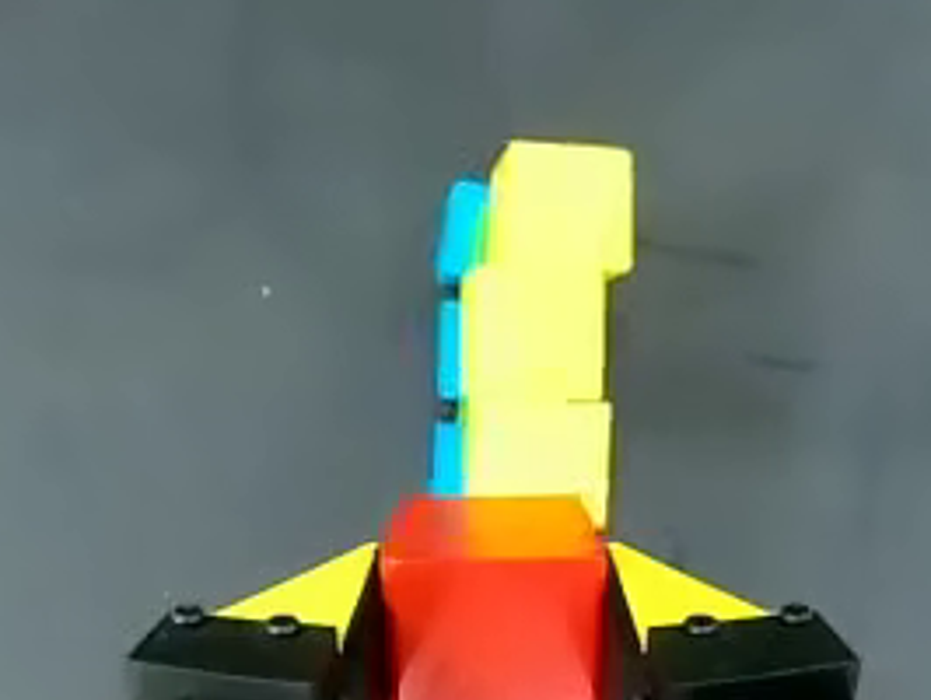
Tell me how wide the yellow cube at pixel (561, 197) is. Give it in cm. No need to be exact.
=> ~3 cm
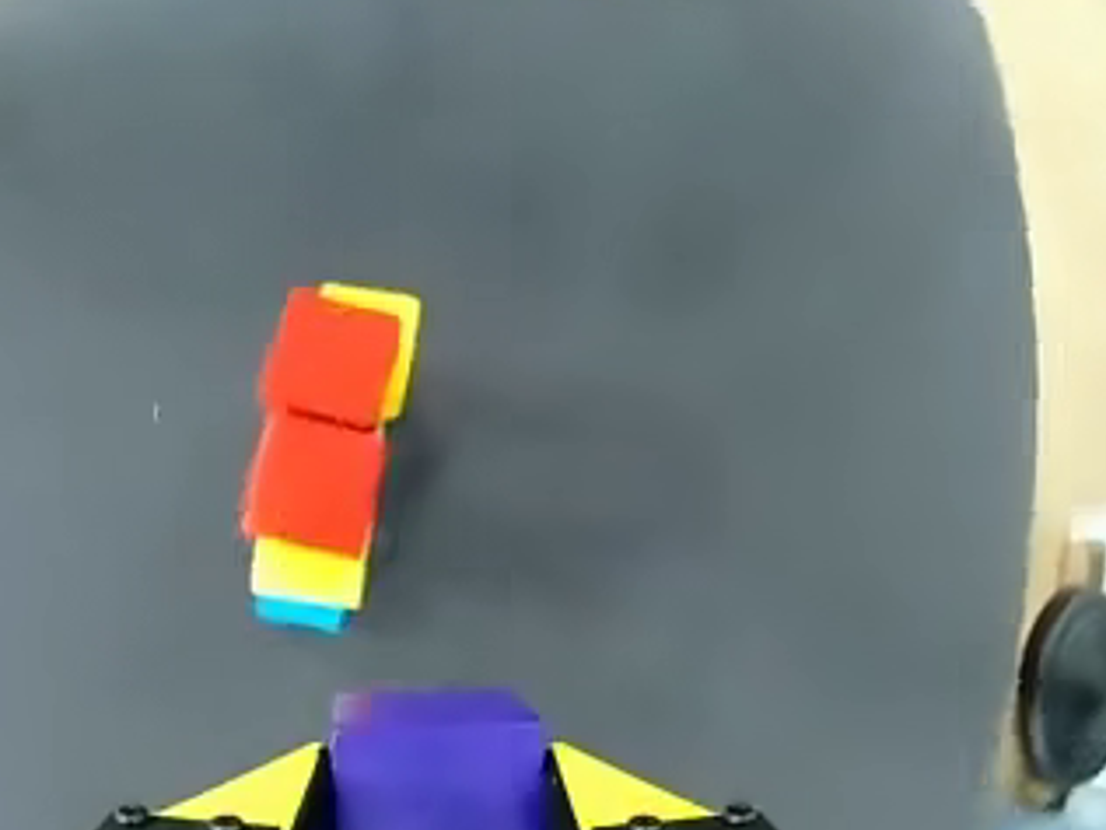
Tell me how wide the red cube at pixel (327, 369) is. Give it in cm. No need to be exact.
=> ~3 cm
